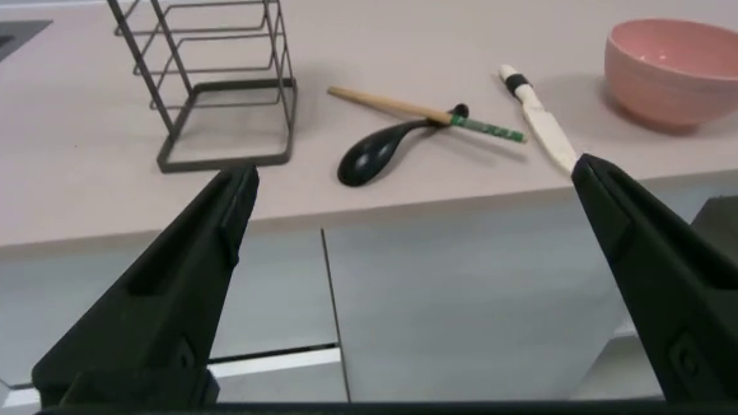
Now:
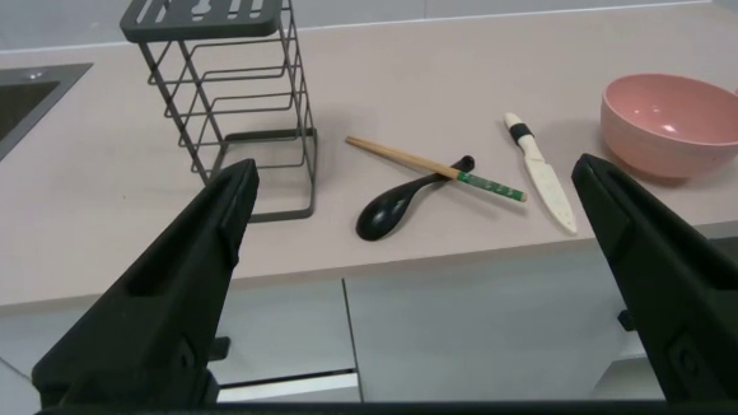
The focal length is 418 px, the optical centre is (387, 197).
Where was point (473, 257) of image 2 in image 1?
[469, 204]
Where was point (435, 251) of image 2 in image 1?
[426, 196]
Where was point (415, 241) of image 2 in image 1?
[403, 186]
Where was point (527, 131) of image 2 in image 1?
[524, 81]
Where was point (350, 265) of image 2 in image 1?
[330, 211]
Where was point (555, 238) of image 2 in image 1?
[558, 184]
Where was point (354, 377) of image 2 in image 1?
[336, 352]
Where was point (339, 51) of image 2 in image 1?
[322, 11]
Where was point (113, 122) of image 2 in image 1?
[71, 74]
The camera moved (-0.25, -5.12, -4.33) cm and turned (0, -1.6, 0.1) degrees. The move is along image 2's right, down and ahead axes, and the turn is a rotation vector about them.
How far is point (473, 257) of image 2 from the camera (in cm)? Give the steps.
In image 1: (469, 204)
Lens distortion: small
Without the rotation = (469, 204) rotated by (0, 1.6, -0.1) degrees = (481, 204)
Shift in y = 204 - 257 = -53 px
Pixels from centre = 204 - 197 = 7 px
Depth = (focal length * move down - pixels from centre * move ahead) / shift = (418 * (-5.12) - 7 * (-4.33)) / (-53) = (-2140.16 - (-30.31)) / (-53) = -2109.85 / (-53) = 39.8 cm
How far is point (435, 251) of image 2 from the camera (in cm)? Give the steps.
In image 1: (426, 196)
Lens distortion: small
Without the rotation = (426, 196) rotated by (0, 1.6, -0.1) degrees = (438, 196)
Shift in y = 196 - 251 = -55 px
Pixels from centre = 196 - 197 = -1 px
Depth = (focal length * move down - pixels from centre * move ahead) / shift = (418 * (-5.12) - (-1) * (-4.33)) / (-55) = (-2140.16 - 4.33) / (-55) = -2144.49 / (-55) = 39.0 cm
